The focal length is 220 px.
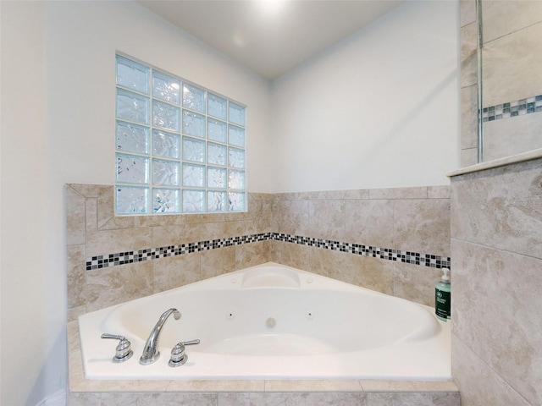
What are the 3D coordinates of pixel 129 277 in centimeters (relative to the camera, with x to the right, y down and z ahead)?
(-90, 48, 140)

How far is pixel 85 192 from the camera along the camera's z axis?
4.09 ft

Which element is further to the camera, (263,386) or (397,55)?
(397,55)

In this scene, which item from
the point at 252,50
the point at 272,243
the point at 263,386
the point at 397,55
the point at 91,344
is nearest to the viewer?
the point at 263,386

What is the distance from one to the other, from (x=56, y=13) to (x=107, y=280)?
4.86 ft

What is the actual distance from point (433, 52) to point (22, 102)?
2.23 metres

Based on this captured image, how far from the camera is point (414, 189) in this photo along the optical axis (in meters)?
1.41

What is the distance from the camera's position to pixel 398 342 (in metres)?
0.99

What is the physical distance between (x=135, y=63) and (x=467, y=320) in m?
2.18

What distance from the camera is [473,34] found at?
1204 millimetres

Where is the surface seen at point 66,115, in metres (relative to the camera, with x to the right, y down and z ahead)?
(-1.11, -0.48, 1.20)

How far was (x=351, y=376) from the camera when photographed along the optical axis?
778 millimetres

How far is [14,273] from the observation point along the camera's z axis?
1.02 meters

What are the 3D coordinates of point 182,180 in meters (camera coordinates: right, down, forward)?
(-0.69, -0.17, 1.71)

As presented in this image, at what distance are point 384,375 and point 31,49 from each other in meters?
2.10

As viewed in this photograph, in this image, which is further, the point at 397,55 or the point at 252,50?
the point at 252,50

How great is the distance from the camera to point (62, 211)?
1.19 m

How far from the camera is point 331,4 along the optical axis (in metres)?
1.43

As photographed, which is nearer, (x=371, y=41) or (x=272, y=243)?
(x=371, y=41)

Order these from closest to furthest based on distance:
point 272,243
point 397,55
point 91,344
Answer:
1. point 91,344
2. point 397,55
3. point 272,243

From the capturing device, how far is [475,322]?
2.17 feet

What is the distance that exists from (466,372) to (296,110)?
2030 mm

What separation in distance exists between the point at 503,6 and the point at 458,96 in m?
0.42
